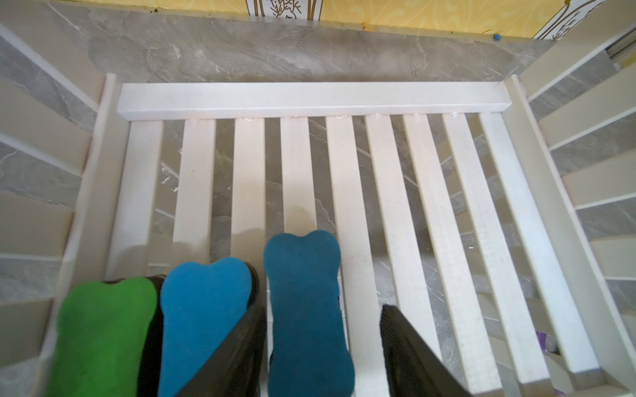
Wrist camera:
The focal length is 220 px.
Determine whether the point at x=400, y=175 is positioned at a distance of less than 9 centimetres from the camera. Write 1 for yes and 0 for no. 0
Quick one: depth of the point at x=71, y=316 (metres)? 0.093 metres
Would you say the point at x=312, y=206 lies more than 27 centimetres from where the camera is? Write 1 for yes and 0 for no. 0
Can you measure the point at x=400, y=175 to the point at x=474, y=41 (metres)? 0.416 metres
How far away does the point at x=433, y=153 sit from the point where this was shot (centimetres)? 16.1 centimetres
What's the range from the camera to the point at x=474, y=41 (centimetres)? 40.0 centimetres
